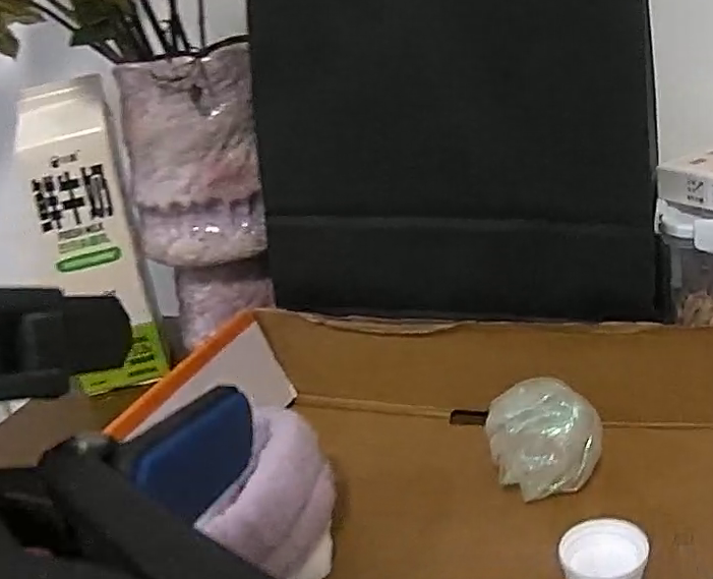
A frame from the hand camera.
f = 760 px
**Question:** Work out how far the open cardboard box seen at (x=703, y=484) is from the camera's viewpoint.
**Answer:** Approximately 36.6 cm

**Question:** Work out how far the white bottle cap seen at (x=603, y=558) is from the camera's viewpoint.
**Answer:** Approximately 31.0 cm

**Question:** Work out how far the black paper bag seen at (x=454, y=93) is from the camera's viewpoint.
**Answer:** Approximately 41.7 cm

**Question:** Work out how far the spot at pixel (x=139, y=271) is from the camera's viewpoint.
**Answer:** Approximately 55.1 cm

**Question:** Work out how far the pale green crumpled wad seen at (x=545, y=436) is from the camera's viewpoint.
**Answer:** Approximately 35.9 cm

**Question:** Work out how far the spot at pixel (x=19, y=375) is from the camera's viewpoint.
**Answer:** Approximately 13.5 cm

